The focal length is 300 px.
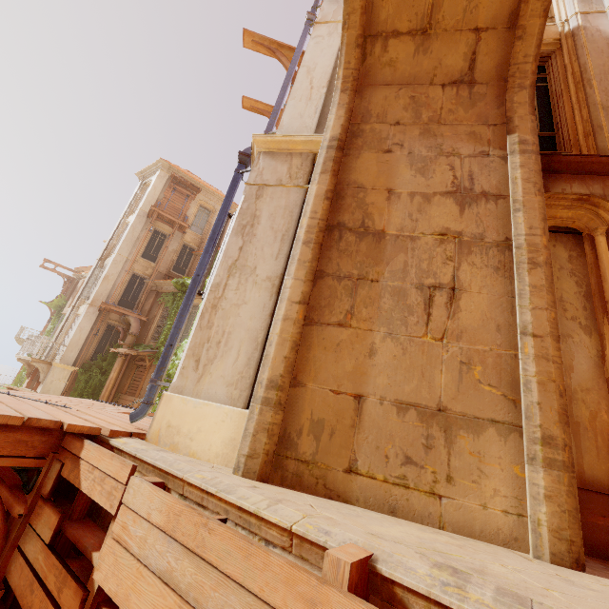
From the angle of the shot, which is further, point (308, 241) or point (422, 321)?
point (308, 241)

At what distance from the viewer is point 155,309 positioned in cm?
2025

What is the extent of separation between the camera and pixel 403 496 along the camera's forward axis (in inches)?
104

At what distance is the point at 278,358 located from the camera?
3.17m

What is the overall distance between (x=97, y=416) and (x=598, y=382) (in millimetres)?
6106

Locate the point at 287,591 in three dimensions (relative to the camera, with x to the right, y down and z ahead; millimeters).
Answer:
(-72, 1238, 1313)

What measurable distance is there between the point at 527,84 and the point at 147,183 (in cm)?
2679

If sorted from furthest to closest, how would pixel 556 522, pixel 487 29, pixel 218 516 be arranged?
pixel 487 29, pixel 556 522, pixel 218 516

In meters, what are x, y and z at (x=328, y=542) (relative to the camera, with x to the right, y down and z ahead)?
(0.12, 1.19, 1.52)

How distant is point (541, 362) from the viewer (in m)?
2.79

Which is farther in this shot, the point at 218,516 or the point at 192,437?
the point at 192,437

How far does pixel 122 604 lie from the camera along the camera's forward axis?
1751 mm

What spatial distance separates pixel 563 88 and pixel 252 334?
22.2ft

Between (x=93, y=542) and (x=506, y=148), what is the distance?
598 centimetres

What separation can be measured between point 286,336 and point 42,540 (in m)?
2.60

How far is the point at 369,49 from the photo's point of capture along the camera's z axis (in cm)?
475

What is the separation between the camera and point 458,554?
192 centimetres

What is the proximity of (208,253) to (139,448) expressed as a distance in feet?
8.91

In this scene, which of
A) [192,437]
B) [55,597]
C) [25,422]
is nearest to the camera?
[55,597]

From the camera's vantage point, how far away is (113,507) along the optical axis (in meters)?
2.14

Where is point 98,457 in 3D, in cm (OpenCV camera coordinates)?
(-170, 126, 251)

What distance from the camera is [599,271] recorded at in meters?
3.93

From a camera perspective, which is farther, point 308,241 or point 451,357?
point 308,241
